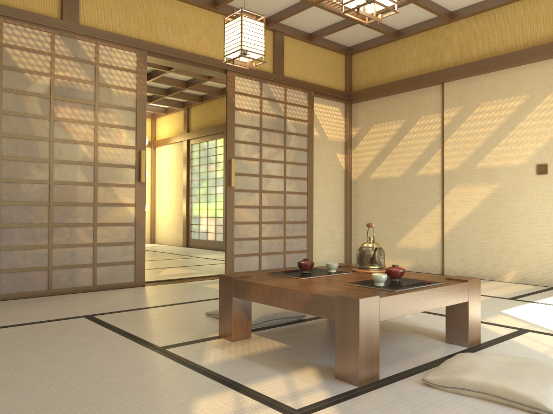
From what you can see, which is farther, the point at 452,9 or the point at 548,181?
the point at 452,9

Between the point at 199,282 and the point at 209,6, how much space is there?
2.91 metres

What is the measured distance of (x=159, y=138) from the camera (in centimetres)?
1098

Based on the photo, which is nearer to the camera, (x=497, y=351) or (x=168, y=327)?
(x=497, y=351)

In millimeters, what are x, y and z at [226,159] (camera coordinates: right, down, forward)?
(-542, -513, 5197)

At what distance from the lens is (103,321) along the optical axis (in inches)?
120

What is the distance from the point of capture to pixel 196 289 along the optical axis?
14.3 feet

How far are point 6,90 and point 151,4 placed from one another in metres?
1.69

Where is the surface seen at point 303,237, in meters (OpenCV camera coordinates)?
(0.34, 0.38, 5.93)

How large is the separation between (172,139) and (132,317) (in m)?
7.64

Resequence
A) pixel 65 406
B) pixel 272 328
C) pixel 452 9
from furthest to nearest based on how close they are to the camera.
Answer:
pixel 452 9, pixel 272 328, pixel 65 406

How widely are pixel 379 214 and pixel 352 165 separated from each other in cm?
81

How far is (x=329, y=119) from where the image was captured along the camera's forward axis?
6407 mm

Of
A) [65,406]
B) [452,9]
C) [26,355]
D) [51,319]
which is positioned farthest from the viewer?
[452,9]

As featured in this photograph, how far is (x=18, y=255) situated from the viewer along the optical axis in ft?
12.7

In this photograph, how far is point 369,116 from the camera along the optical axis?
6415 mm

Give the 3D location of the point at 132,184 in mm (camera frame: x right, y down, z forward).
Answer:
(-1357, -216, 4498)

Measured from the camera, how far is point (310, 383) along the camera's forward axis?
1.94m

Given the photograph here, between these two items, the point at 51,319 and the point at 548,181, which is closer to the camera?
the point at 51,319

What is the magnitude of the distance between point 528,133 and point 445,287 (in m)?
3.25

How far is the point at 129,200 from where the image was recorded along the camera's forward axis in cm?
448

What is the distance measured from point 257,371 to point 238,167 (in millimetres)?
3442

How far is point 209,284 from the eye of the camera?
4.66 meters
